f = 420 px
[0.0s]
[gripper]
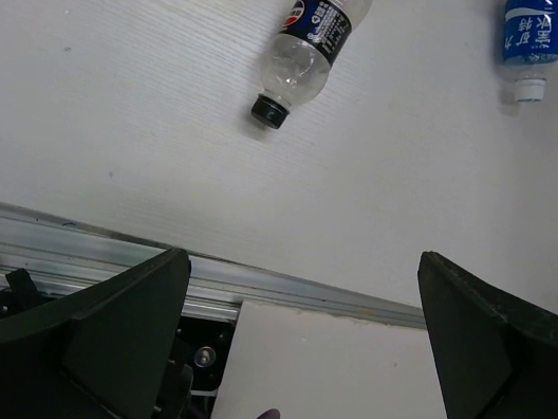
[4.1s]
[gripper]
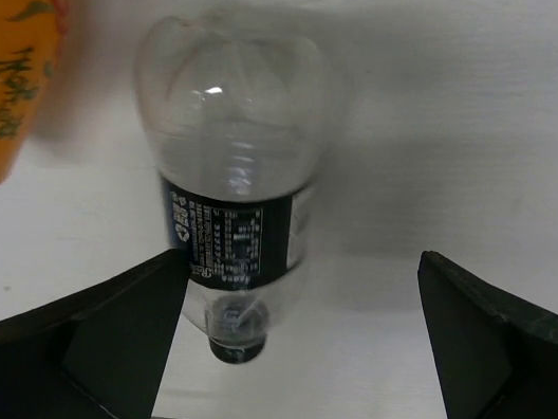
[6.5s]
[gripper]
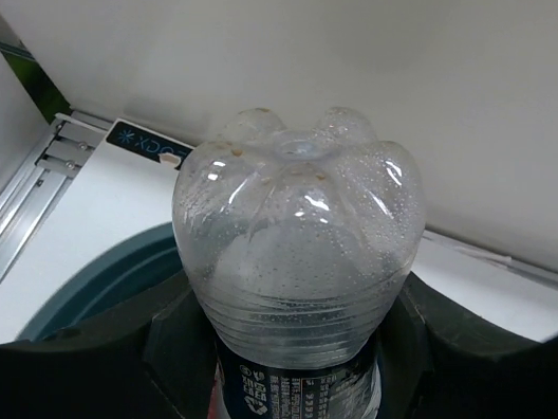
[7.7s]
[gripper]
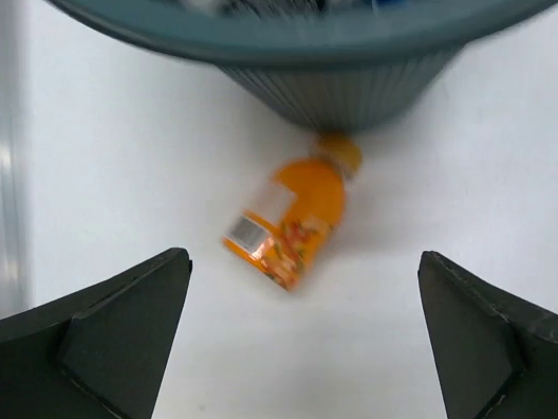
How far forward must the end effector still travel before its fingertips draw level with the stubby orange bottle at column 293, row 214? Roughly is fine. 93 millimeters
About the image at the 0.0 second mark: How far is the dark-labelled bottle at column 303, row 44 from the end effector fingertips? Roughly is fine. 248 millimeters
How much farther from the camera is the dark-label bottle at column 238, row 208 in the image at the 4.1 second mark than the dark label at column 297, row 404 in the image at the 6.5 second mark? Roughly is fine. 24 millimeters
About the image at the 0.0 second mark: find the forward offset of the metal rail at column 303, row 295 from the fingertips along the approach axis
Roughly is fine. 124 millimeters
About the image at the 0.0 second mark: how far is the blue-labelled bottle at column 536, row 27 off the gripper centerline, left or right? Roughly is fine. right: 235 millimeters
